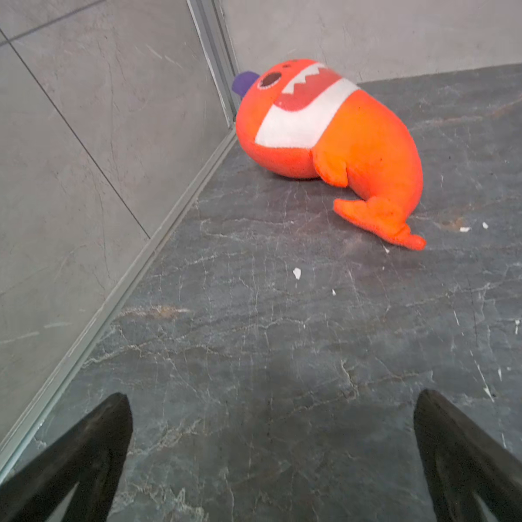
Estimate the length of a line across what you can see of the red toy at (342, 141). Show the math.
Actual size ≈ 7.4 cm
Edges: (320, 177), (371, 97)
Size in the image = √((371 − 320)² + (177 − 97)²) = 95 px
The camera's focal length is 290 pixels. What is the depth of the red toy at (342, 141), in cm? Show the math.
Distance = focal length × actual size / size in the image = 290 × 7.4 / 95 = 22.6 cm
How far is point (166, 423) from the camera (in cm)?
18.4
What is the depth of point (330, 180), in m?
0.236
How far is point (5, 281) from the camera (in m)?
0.251
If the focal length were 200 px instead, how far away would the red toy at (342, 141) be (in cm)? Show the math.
Distance = focal length × actual size / size in the image = 200 × 7.4 / 95 = 15.6 cm
